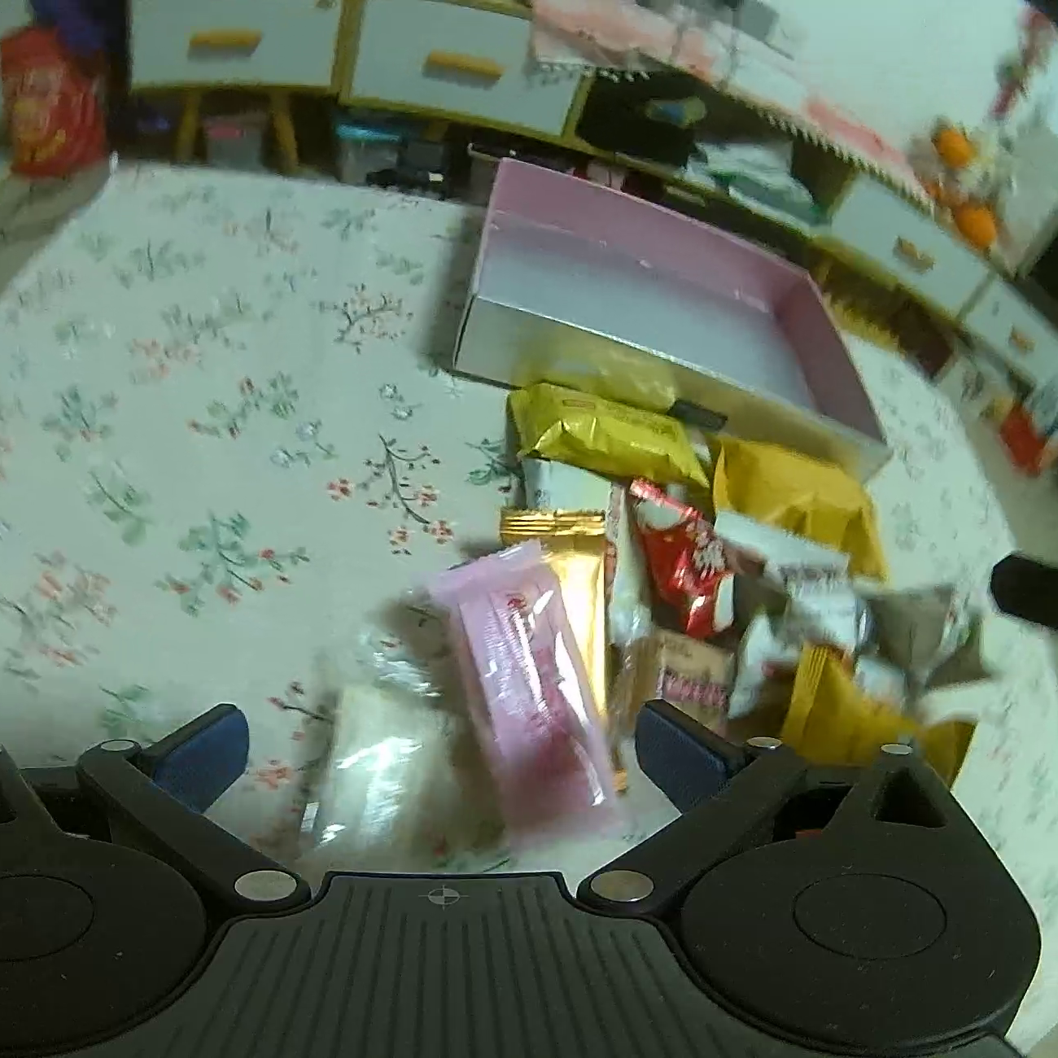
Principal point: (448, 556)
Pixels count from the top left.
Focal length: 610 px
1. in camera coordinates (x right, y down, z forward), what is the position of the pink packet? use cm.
[2.1, 2.8, 17.9]
